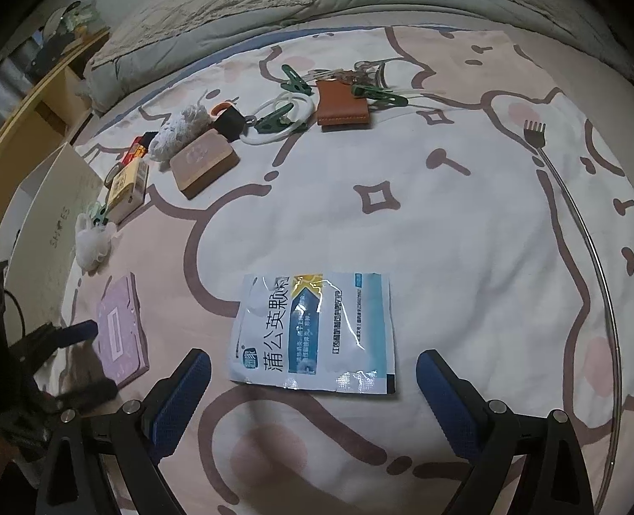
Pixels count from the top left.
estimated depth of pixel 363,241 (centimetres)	16.1
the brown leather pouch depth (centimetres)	20.7
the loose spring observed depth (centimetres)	not visible
